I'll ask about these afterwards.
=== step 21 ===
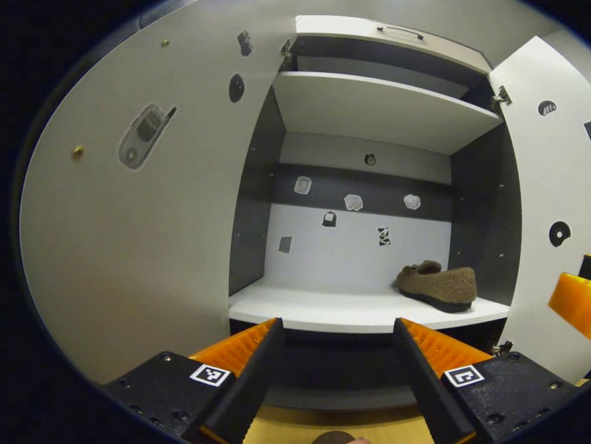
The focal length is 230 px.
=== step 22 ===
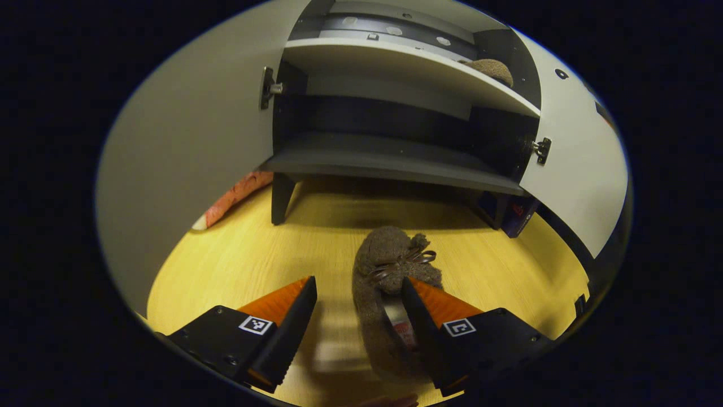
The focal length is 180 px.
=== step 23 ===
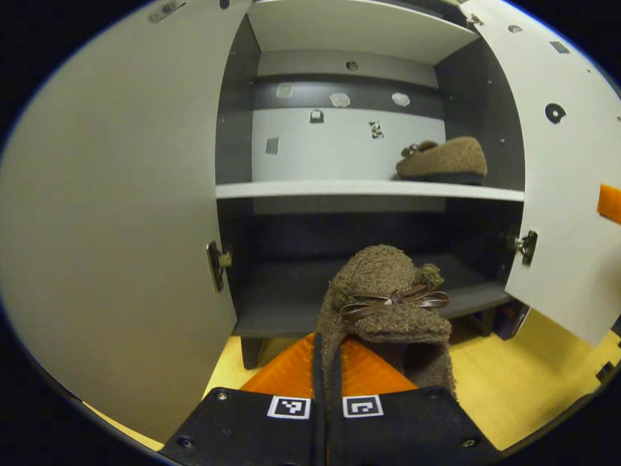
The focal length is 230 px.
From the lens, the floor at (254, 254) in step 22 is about 22 centimeters away.
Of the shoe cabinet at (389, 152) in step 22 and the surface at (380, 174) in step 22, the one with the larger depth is the shoe cabinet at (389, 152) in step 22.
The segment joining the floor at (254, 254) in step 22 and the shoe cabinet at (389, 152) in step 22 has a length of 28 centimeters.
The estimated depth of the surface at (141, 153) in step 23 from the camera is 11 centimeters.
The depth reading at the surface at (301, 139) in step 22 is 30 centimeters.
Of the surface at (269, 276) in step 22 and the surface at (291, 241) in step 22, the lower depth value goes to the surface at (269, 276) in step 22.
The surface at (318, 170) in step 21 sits 53 centimeters from the camera.
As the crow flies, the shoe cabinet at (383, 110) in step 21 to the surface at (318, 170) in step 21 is 22 centimeters.
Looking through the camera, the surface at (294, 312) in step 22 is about 9 centimeters away.
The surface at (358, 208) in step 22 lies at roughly 35 centimeters from the camera.
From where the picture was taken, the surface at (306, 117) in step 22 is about 40 centimeters away.
